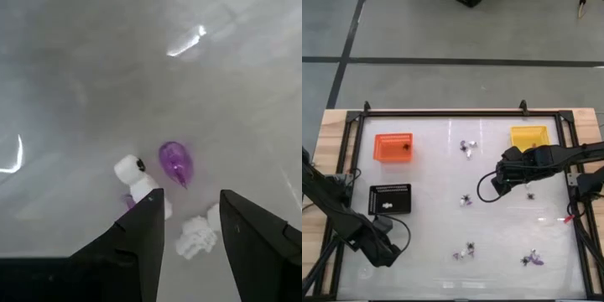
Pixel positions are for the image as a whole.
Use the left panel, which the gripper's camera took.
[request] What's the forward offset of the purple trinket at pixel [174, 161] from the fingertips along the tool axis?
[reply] 3.1 centimeters
